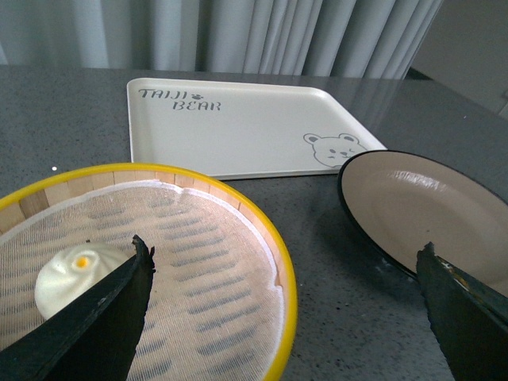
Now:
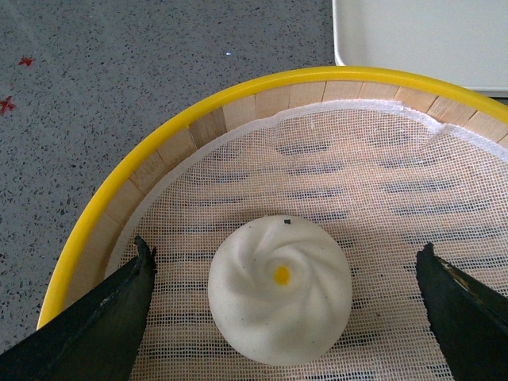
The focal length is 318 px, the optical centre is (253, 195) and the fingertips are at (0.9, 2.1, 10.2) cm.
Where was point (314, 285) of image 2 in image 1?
[102, 264]
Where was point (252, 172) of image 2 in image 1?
[70, 231]
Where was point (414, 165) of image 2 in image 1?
[176, 213]
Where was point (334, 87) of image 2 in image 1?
[119, 175]
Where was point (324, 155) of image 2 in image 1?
[120, 215]
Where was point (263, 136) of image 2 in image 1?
[77, 208]
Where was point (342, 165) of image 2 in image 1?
[132, 219]
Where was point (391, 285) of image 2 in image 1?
[163, 275]
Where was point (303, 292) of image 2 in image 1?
[95, 268]
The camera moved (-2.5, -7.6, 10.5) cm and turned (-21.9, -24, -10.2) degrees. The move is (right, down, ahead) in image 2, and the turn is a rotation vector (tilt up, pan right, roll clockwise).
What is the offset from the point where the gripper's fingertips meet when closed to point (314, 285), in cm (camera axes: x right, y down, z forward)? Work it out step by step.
In image 1: (102, 264)
Lens distortion: small
Without the rotation = (102, 264) rotated by (21.9, 24, 10.2) degrees = (248, 125)
Parallax in y = 125 − 285 = -160 px
Pixels from centre = 125 − 195 = -70 px
Depth = (focal length × move down − pixels from centre × move ahead) / parallax = (318 × (-7.6) − (-70) × 10.5) / (-160) = (-2416.8 − (-735)) / (-160) = -1681.8 / (-160) = 10.5 cm
Right of the camera = (x − centre x) × depth / focal length = (314 − 253) × 10.5 / 318 = 2.0 cm
Down from the camera = (y − centre y) × depth / focal length = (285 − 195) × 10.5 / 318 = 3.0 cm
From the fingertips = (right, down, depth) − fingertips = (2.0, 3.0, 10.5) − (0.9, 2.1, 10.2) = (1.1, 0.9, 0.3) cm
Would closing now pinch that exact spot? yes
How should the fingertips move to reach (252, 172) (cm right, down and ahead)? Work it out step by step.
In image 1: (70, 231)
Lens distortion: small
Without the rotation = (70, 231) rotated by (21.9, 24, 10.2) degrees = (224, 90)
Parallax in y = 90 − 172 = -82 px
Pixels from centre = 90 − 195 = -105 px
Depth = (focal length × move down − pixels from centre × move ahead) / parallax = (318 × (-7.6) − (-105) × 10.5) / (-82) = (-2416.8 − (-1102.5)) / (-82) = -1314.3 / (-82) = 16.0 cm
Right of the camera = (x − centre x) × depth / focal length = (252 − 253) × 16.0 / 318 = -0.1 cm
Down from the camera = (y − centre y) × depth / focal length = (172 − 195) × 16.0 / 318 = -1.2 cm
From the fingertips = (right, down, depth) − fingertips = (-0.1, -1.2, 16.0) − (0.9, 2.1, 10.2) = (-1.0, -3.3, 5.8) cm
Would closing now pinch that exact spot? no
